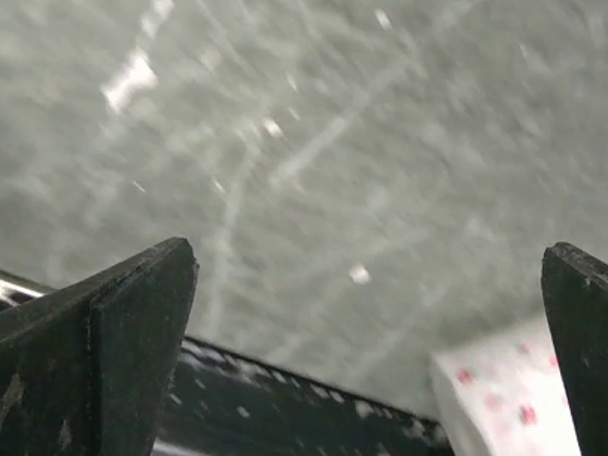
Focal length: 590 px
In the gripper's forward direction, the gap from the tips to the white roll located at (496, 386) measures 3.5 cm.
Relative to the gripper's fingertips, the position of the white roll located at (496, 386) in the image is lower.
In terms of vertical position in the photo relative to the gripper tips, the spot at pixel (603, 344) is further down.
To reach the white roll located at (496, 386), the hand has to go right.
